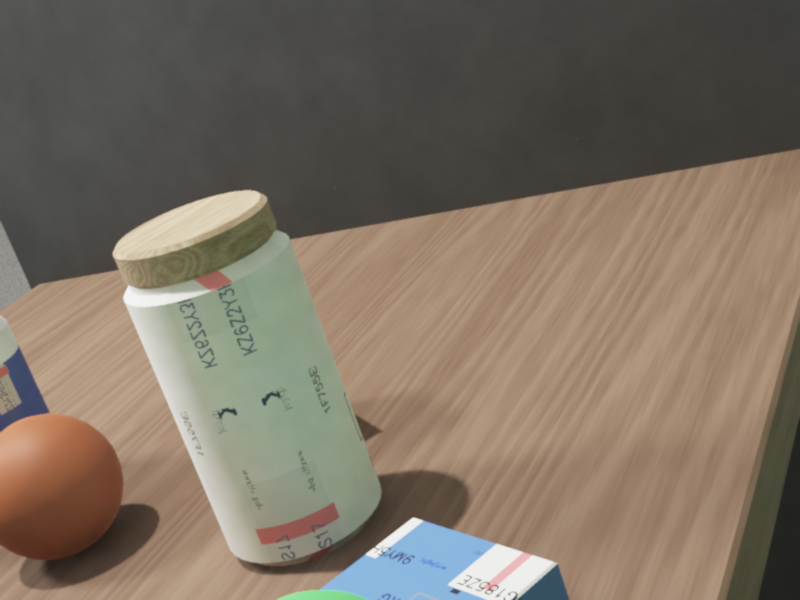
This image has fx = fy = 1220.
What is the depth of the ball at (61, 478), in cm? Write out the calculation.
Physical span ~ 6.4 cm
Endpoints: (61, 558), (62, 415)
Span in pixels = sqrt((62 - 61)**2 + (558 - 415)**2) = 143 px
Distance from the camera = focal length * physical span / span in pixels = 1220 * 6.4 / 143 = 54.6 cm
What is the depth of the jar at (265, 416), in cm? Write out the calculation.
Physical span ~ 15.0 cm
Endpoints: (182, 207), (321, 555)
Span in pixels = sqrt((321 - 182)**2 + (555 - 207)**2) = 375 px
Distance from the camera = focal length * physical span / span in pixels = 1220 * 15.0 / 375 = 48.8 cm
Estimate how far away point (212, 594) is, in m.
0.494
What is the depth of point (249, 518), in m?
0.484
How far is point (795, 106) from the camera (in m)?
0.759
